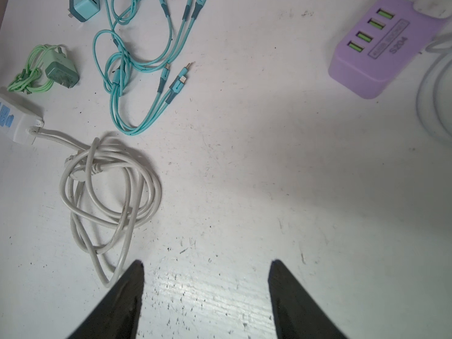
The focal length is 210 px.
Suppose the purple USB socket block at pixel (x=364, y=70) stays put and the white power strip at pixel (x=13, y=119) gets nudged toward it. Seen from the camera, does the white power strip slide left or right?
=> right
If this image were rotated a full 360 degrees, on which side of the purple USB socket block at pixel (x=364, y=70) would the white power strip be, right or left?
=> left
Which of the purple USB socket block at pixel (x=364, y=70) or the white power strip could the wrist camera touch with a shorter straight move?
=> the purple USB socket block
